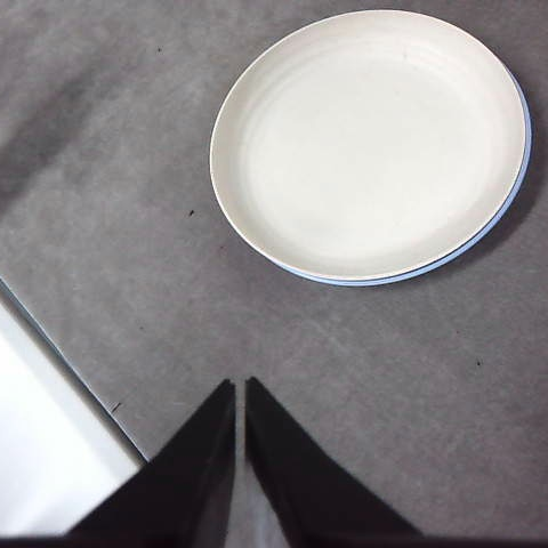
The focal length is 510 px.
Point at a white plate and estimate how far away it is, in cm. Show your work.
Pixel: (371, 142)
Edge pixels: (262, 255), (477, 40)
Span in pixels = √((477 − 262)² + (255 − 40)²) = 304 px
Real span ≈ 20.0 cm
Distance = focal length × real span ÷ span in pixels = 510 × 20.0 ÷ 304 = 33.6 cm
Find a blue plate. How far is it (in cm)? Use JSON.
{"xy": [514, 187], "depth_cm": 30.1}
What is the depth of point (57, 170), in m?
0.479
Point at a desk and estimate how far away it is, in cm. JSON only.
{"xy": [341, 377], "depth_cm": 32.7}
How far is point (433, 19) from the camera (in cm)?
35.4
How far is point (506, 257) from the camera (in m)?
0.317
